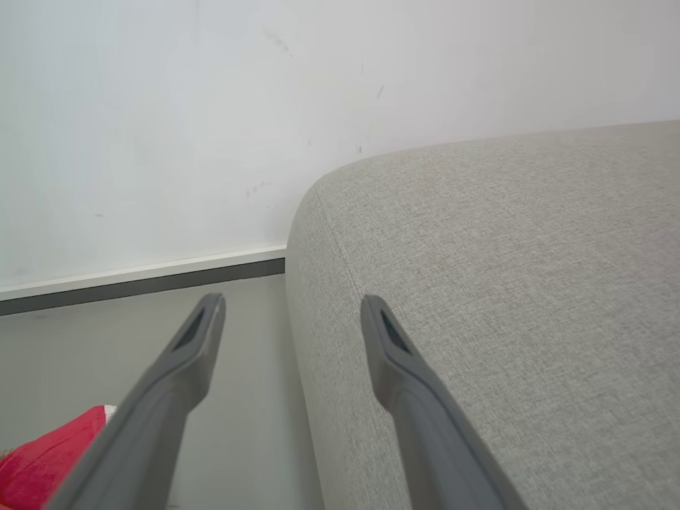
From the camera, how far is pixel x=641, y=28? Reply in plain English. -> It's 63.1 cm away.
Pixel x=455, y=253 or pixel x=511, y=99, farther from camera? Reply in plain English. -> Pixel x=511, y=99, it's more distant.
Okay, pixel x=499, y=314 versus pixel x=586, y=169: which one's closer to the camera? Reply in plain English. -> Pixel x=499, y=314, I think.
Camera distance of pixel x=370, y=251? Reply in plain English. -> 26.9 cm from the camera.
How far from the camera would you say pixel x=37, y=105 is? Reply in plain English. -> Somewhere near 46.2 cm.
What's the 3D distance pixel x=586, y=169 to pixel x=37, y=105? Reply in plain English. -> roughly 67.5 cm
